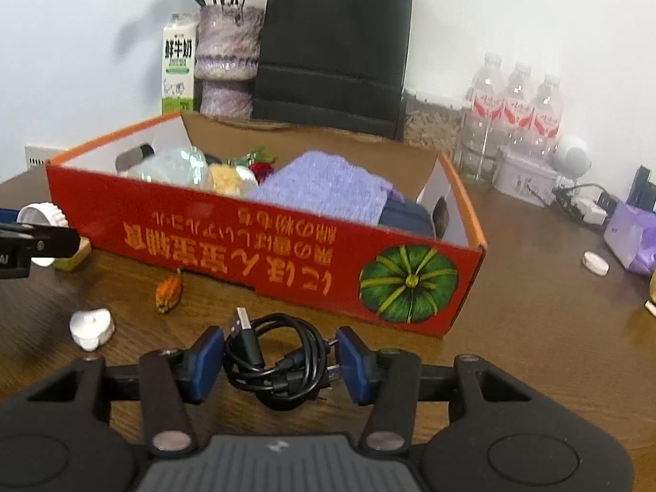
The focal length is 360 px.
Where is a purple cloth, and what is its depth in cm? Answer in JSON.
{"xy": [324, 186], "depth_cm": 29.2}
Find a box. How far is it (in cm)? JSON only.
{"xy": [280, 247], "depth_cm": 21.7}
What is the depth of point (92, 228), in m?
0.26
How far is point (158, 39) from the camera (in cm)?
73.4
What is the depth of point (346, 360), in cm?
11.6
